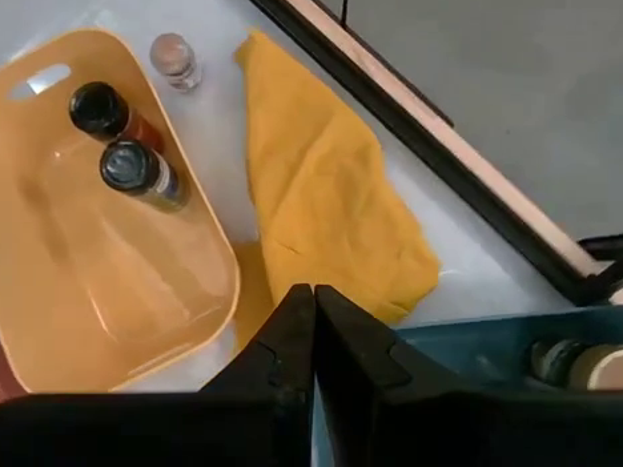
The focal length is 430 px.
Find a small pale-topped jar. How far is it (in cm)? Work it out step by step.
Pixel: (175, 57)
Opposite edges: (156, 37), (196, 87)
Apparent size = sqrt((196 - 156)**2 + (87 - 37)**2) = 64 px
Real size ~ 6.2 cm
Distance from the camera = focal length * real size / apparent size = 430 * 6.2 / 64 = 41.7 cm
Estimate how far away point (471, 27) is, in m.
1.30
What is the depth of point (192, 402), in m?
0.04
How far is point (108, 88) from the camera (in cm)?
35.7
